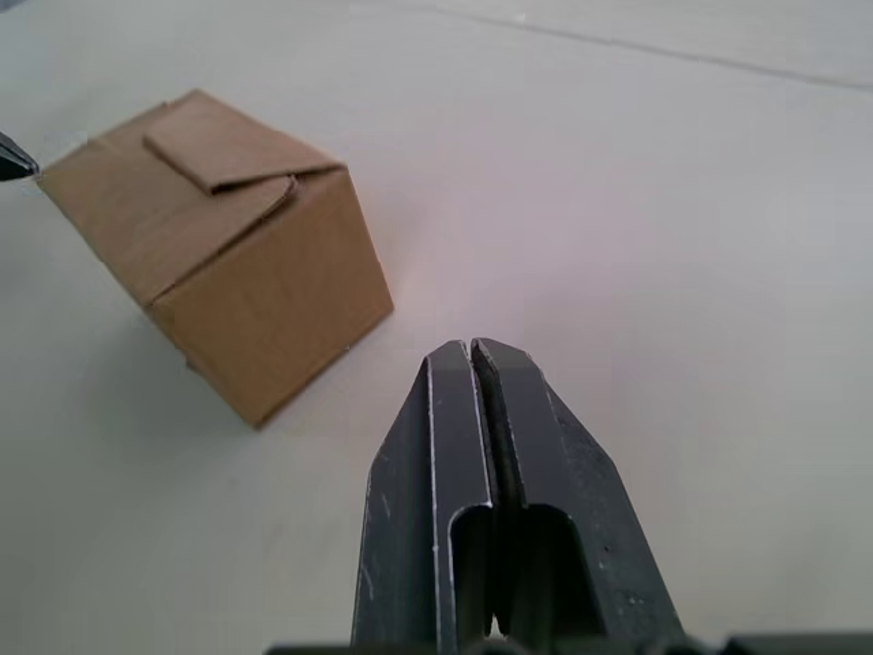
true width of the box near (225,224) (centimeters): 7
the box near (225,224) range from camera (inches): 6
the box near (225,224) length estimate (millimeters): 125
